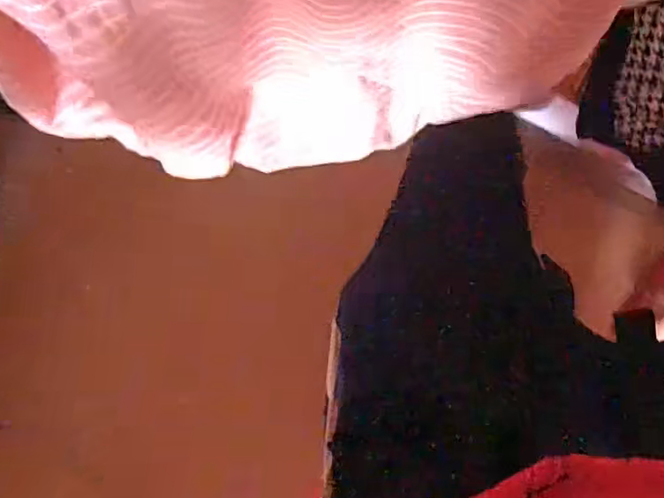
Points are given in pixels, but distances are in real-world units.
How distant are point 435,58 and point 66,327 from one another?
0.914 ft

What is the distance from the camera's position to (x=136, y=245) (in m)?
0.439

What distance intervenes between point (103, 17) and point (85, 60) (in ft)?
0.080

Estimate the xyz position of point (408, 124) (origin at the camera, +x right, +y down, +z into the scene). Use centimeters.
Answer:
(5.9, -9.4, 43.6)

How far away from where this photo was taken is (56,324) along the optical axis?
0.399 meters

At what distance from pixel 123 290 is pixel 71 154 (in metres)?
0.100

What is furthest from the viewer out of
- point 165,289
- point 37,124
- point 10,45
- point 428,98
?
point 165,289

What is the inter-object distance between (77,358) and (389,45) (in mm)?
275

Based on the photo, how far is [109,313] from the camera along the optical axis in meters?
0.430

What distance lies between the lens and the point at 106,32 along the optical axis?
270 millimetres

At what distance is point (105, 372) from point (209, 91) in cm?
20.5

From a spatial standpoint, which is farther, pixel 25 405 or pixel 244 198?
pixel 244 198

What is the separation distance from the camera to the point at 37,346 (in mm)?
389

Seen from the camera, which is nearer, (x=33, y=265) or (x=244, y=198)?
(x=33, y=265)

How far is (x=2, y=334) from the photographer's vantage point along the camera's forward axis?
368 mm

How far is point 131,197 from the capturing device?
42.9 centimetres

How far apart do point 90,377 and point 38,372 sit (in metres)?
0.037

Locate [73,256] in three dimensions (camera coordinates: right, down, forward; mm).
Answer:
(-152, 3, 401)

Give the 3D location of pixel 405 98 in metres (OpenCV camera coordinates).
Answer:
(0.052, -0.104, 0.400)

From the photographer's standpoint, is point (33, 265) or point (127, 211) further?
point (127, 211)

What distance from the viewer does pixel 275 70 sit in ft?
1.258

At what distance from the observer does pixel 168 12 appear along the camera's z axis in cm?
27.8

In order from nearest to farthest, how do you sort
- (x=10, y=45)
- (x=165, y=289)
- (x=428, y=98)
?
1. (x=10, y=45)
2. (x=428, y=98)
3. (x=165, y=289)
